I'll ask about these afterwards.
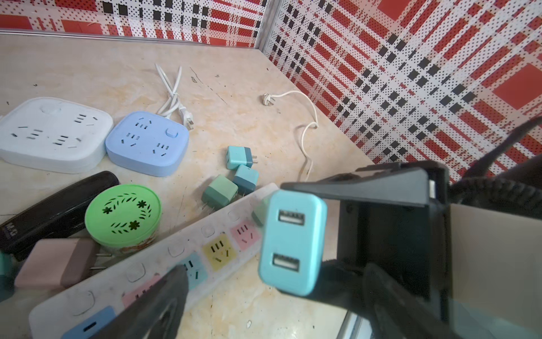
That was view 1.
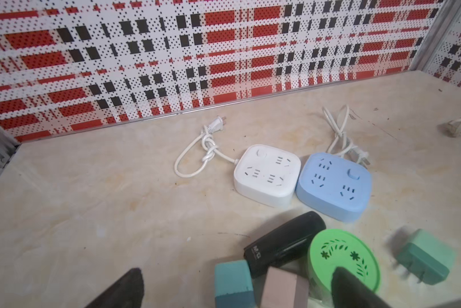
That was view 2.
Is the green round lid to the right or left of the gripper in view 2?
right
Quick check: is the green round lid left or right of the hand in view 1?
left
